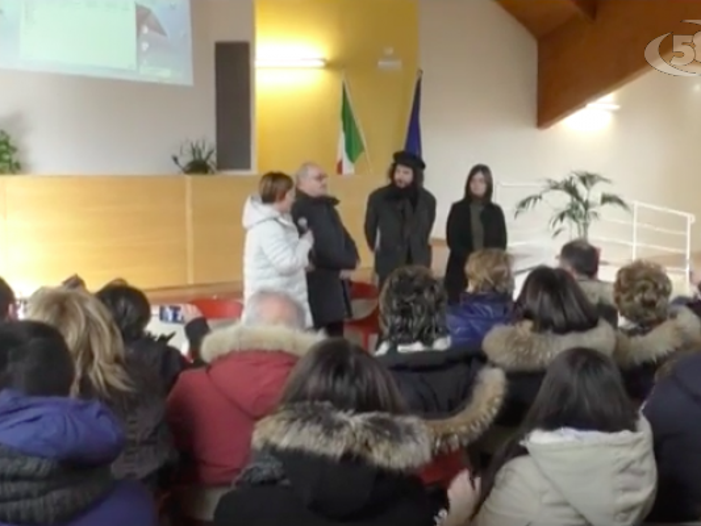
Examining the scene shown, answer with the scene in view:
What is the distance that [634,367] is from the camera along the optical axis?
310 cm

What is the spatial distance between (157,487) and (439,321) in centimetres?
87

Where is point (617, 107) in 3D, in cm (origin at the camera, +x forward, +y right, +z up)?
(1237, 321, 188)

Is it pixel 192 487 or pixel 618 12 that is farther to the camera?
pixel 618 12

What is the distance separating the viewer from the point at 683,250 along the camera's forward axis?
12.7 m

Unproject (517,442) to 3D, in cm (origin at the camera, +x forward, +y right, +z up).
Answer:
(221, 36, -39)

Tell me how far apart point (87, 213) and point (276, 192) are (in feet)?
11.1

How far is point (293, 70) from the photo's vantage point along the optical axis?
33.0ft

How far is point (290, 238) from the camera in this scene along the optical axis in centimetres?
454

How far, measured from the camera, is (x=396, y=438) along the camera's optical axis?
5.79 ft

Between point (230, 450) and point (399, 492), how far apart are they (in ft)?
2.49

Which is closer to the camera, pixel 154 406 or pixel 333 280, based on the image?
pixel 154 406

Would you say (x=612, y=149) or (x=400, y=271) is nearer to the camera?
(x=400, y=271)

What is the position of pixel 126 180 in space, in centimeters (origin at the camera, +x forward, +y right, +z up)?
(773, -169, 62)

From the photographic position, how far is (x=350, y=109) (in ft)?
32.9

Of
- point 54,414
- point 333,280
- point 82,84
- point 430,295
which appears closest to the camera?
point 54,414

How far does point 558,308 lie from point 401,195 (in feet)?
8.69

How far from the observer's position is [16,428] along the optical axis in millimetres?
1525

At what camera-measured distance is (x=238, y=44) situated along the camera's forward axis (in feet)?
30.2

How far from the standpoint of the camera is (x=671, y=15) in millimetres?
9004

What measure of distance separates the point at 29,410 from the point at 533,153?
34.4 feet

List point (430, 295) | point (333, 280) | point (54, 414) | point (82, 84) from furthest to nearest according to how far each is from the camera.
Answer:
point (82, 84), point (333, 280), point (430, 295), point (54, 414)

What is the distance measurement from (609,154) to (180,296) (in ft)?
22.1
